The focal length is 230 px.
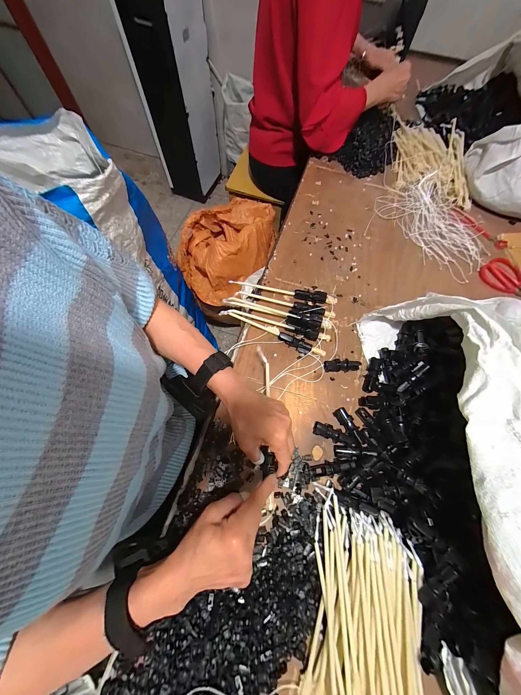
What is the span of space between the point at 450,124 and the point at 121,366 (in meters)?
1.002

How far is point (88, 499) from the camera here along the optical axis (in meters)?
0.184

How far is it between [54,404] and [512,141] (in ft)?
3.079

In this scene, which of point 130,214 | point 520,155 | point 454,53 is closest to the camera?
point 130,214

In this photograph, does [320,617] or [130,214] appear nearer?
[320,617]

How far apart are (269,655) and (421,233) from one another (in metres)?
0.824

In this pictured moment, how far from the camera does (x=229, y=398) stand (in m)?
0.301

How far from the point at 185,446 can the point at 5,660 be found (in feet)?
0.744

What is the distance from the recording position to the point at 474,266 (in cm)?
54.4

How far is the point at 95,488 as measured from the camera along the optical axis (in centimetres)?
18.8

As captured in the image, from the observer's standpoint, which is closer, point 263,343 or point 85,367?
point 85,367

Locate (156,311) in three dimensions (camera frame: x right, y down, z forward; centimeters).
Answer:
(-14.1, -4.8, 31.6)

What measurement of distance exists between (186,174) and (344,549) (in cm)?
170.3

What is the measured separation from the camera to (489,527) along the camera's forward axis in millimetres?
231

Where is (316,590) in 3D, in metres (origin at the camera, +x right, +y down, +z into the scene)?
(0.079, 0.338, 0.324)

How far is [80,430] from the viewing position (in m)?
0.171

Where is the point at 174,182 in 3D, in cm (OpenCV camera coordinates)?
(-51.1, -98.5, 138.6)

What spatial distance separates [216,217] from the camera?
32.33 inches

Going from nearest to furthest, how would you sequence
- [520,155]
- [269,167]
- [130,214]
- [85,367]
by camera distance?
[85,367], [130,214], [520,155], [269,167]

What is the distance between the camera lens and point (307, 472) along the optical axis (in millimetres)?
382

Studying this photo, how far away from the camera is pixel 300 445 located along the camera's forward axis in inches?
15.65

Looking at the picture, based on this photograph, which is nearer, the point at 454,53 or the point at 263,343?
the point at 263,343

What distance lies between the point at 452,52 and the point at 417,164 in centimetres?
80.8
